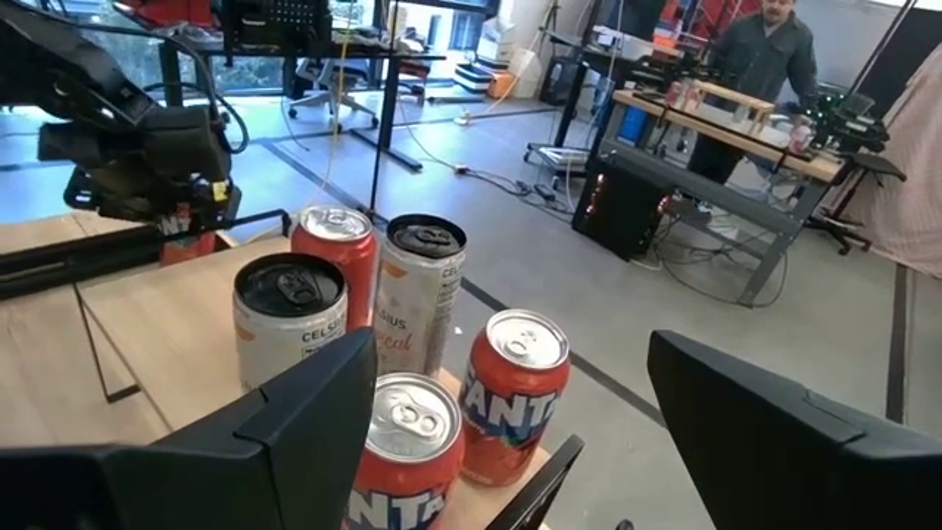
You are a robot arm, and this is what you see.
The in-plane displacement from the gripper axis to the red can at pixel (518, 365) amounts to 12 millimetres right and 100 millimetres down.
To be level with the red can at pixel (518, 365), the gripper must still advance 147 millimetres.
